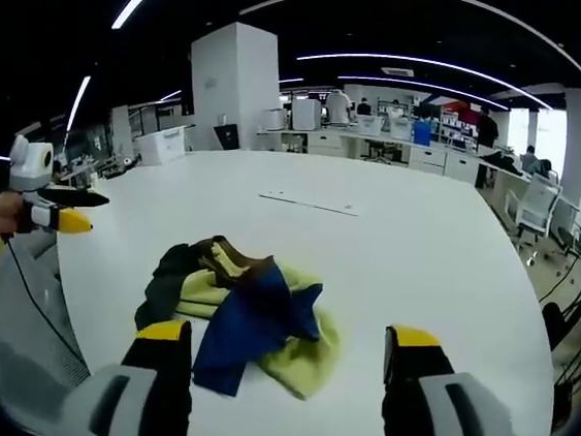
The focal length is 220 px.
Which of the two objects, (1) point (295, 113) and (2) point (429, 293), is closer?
(2) point (429, 293)

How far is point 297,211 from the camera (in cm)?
51.9

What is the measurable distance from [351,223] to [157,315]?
0.401 metres

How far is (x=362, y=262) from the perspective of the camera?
341mm

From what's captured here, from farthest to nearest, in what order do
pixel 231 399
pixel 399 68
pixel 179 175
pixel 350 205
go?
1. pixel 399 68
2. pixel 179 175
3. pixel 350 205
4. pixel 231 399

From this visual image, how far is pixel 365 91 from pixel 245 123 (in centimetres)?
450.7

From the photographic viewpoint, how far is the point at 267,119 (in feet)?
8.341

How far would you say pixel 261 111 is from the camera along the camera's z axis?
2.856 meters

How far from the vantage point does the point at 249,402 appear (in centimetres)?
15.0

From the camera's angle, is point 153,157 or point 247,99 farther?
point 247,99

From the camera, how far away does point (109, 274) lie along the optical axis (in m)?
0.304

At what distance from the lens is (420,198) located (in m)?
0.581

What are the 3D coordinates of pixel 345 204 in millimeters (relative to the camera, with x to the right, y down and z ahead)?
(142, -36, 550)

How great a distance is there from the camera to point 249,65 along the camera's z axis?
240.7 cm

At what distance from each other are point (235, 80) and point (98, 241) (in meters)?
2.707

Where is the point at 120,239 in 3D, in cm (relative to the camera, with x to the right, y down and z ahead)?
(-42.3, 4.9, 41.7)

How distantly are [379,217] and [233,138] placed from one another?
101.15 inches

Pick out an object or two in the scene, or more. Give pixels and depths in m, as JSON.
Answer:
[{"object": "thin pale strip", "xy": [308, 204], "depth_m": 0.552}]
